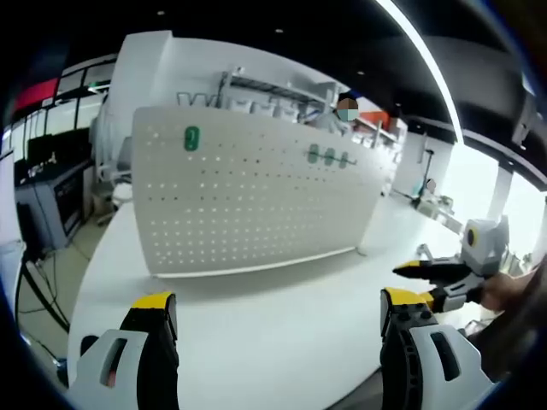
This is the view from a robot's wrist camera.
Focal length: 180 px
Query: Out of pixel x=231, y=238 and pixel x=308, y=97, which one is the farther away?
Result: Pixel x=308, y=97.
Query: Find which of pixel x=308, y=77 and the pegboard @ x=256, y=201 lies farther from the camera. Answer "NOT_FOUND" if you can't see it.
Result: Pixel x=308, y=77.
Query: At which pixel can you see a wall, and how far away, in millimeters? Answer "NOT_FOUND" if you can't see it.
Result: x=198, y=101, 2103 mm
